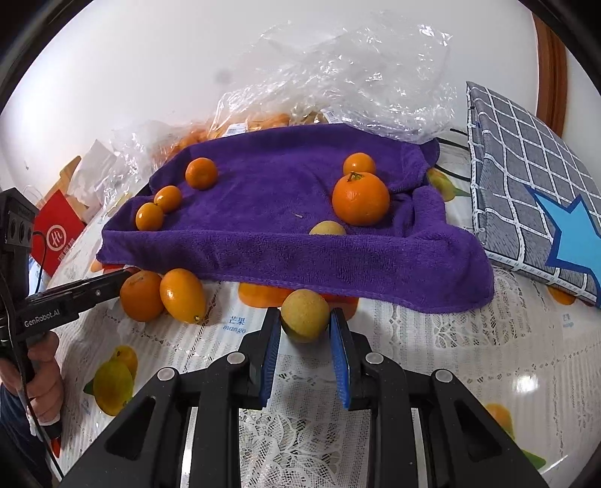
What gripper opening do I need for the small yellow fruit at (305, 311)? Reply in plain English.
2.4 cm wide.
